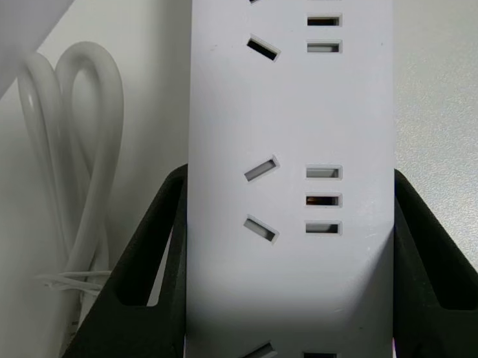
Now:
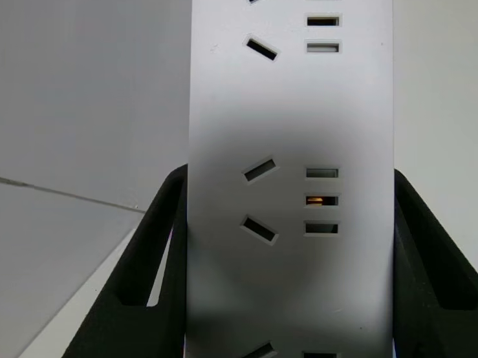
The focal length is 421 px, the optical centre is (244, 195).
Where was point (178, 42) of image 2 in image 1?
out of view
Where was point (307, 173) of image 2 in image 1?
moved
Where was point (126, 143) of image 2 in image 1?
out of view
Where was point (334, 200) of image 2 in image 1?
moved
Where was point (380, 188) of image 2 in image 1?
moved
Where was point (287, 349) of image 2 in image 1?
moved
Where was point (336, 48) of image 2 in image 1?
moved
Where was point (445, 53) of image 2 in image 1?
out of view
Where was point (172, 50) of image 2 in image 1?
out of view
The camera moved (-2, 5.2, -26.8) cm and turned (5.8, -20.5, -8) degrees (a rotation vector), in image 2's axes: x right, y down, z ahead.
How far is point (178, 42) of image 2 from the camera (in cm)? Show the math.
Match in image 1: out of view, so can't triangulate
Depth ≈ 33.8 cm
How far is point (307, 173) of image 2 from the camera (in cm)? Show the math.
Match in image 1: it moved, so can't triangulate
Depth ≈ 10.8 cm
